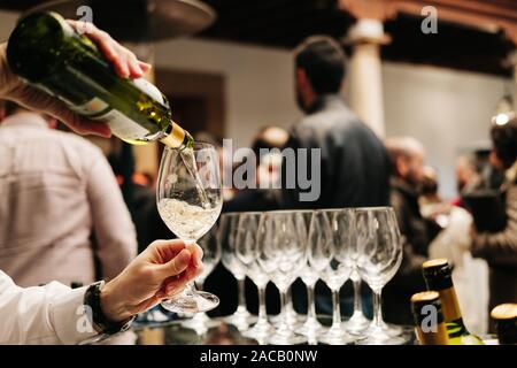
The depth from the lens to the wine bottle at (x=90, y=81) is 129.9 cm.
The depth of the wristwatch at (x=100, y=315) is 141.0 cm.
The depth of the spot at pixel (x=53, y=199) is 207.8 cm.
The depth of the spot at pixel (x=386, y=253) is 173.6 cm.
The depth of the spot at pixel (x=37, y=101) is 146.5 cm.
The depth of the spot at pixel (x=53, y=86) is 127.9 cm.
